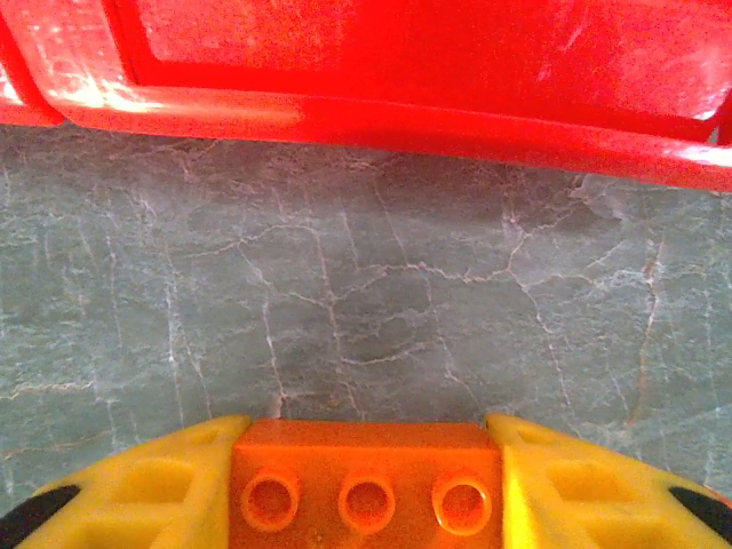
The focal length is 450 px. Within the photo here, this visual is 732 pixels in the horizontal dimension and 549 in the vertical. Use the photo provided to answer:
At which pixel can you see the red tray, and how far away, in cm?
(458, 114), 6.7 cm

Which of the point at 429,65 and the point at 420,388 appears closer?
the point at 429,65

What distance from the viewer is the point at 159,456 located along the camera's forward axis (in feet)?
0.236

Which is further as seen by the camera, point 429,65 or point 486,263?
point 486,263

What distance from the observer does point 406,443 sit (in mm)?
80

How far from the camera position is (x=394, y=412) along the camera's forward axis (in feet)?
0.319

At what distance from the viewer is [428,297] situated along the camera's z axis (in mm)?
99

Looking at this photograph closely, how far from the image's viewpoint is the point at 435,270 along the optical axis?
0.100 meters

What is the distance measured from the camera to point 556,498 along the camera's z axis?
62mm

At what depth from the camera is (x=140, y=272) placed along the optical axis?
99 mm

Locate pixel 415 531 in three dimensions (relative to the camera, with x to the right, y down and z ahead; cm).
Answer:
(0.8, 4.4, 7.6)

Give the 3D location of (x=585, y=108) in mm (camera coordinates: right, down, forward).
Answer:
(32, -24, 66)

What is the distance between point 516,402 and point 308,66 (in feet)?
0.258

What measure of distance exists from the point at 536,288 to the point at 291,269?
0.055 m

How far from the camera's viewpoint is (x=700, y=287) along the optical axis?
0.329ft

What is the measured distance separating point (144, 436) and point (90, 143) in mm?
67

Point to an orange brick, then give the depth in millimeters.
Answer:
(366, 475), 74 millimeters

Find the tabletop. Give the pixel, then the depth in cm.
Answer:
(343, 286), 9.9 cm

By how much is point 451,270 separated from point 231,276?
4.9cm
